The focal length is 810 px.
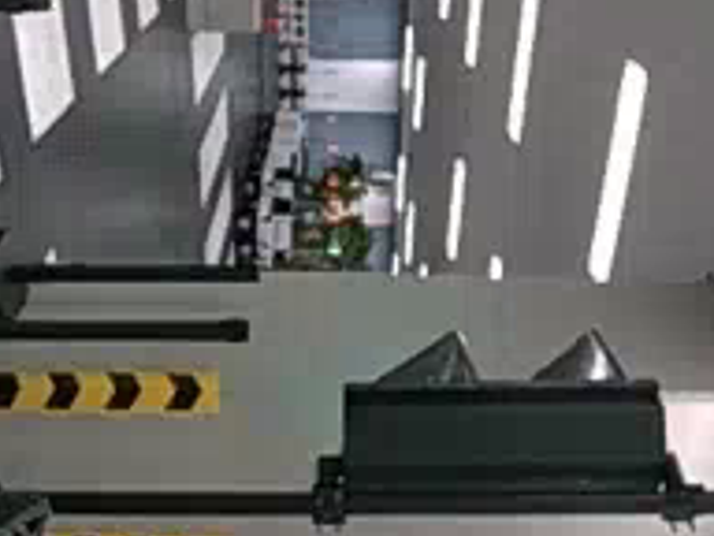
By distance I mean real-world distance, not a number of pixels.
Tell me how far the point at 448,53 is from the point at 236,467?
323.27 inches

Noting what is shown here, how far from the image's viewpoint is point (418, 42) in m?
12.90

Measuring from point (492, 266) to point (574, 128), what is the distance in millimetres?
2446

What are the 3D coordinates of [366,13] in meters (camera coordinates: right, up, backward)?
(0.162, 4.546, -14.265)

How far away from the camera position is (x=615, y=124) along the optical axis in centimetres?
435.0

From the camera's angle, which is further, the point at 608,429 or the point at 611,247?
the point at 611,247

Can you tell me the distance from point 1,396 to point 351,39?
1281.6cm

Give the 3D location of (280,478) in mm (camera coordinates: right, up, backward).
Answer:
(-250, -688, -2654)

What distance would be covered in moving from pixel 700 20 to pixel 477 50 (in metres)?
4.96

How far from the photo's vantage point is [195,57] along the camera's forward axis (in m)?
6.63

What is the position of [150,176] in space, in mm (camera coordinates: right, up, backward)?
(-1300, 577, -5065)

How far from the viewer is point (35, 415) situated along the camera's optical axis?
8.410 feet

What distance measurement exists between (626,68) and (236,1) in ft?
10.93

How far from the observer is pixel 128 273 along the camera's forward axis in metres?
2.77

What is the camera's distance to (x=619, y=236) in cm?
431.0

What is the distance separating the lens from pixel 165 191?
18.064 feet

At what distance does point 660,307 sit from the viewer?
305.2 centimetres

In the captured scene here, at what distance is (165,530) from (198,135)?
4609 mm

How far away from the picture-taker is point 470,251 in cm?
829.8

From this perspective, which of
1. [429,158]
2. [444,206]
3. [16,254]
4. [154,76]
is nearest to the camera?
[16,254]

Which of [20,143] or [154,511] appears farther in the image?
[20,143]

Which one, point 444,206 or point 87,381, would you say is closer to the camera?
point 87,381

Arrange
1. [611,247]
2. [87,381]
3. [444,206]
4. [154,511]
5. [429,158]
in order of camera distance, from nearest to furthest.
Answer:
[154,511], [87,381], [611,247], [444,206], [429,158]
